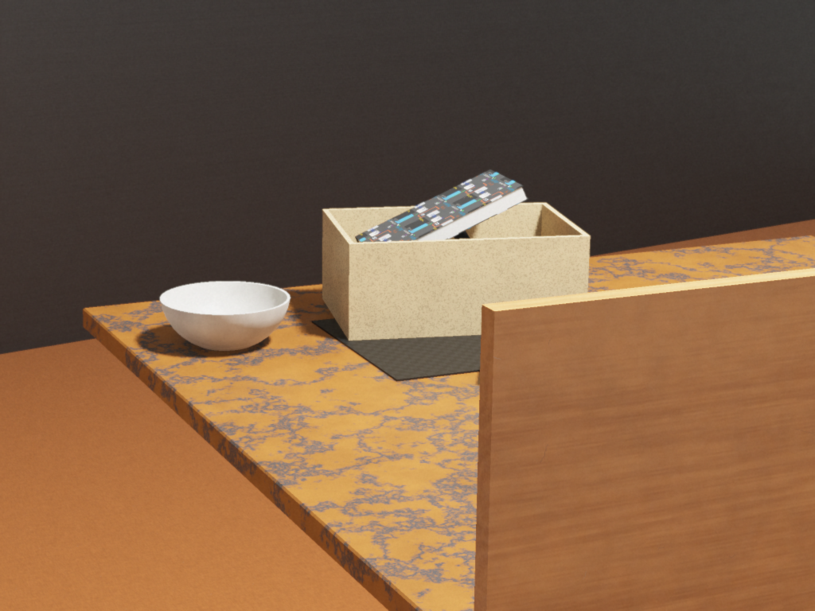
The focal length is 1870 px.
(1) Okay, how far behind the point at (349, 282) does the point at (426, 197) sit (metres)?
Solution: 3.70 m
(2) what is distance between the bowl @ (224, 302) and the point at (258, 352)
(Unit: metres)
Solution: 0.12 m
(3) Is the book @ (450, 211) or is the point at (317, 268) the farther one from the camera?
Solution: the point at (317, 268)
